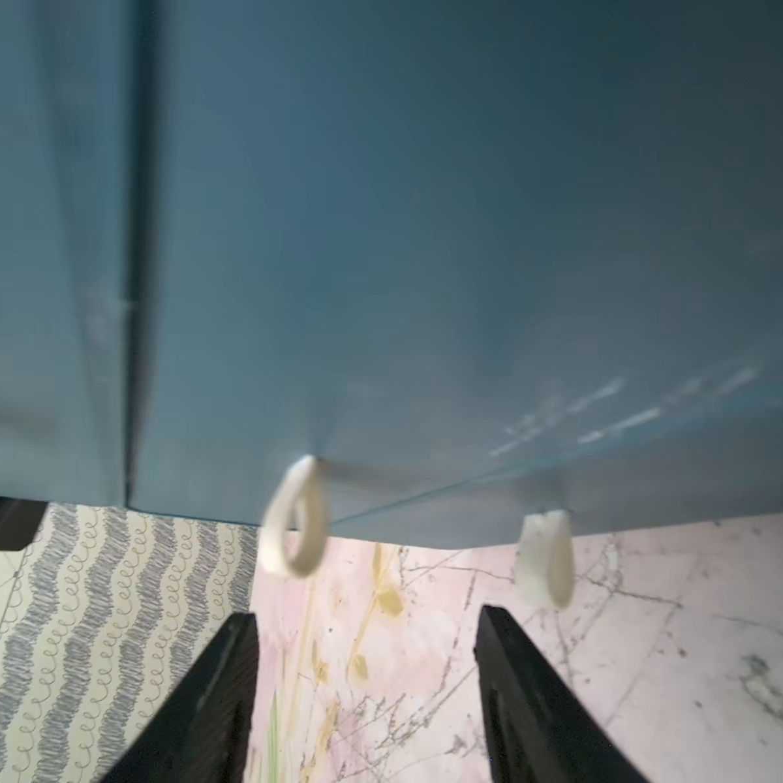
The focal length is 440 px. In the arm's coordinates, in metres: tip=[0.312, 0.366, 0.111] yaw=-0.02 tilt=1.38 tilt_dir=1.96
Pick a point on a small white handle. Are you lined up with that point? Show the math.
Small white handle: at (296, 501)
Spot straight below the gripper: (657, 666)
Gap right in the picture ~ 0.012 m, after correcting for the viewing angle (in raw pixels, the point is left of the landing spot)
Gap up in the picture ~ 0.019 m
Picture right, in the arm's axes = (cos(yaw), sin(yaw)) = (cos(-0.02), sin(-0.02)) = (1.000, -0.020)
Picture up, in the arm's axes = (-sin(yaw), cos(yaw)) = (0.020, 1.000)
Move = gap right * picture right + gap up * picture up = 0.012 * (1.000, -0.020) + 0.019 * (0.020, 1.000) = (0.012, 0.019) m
New position = tip + move = (0.312, 0.366) + (0.012, 0.019) = (0.324, 0.385) m
Distance to move = sqrt(0.012**2 + 0.019**2) = 0.022 m
Lined up (within 0.02 m)? 0.022 >= 0.02, so no
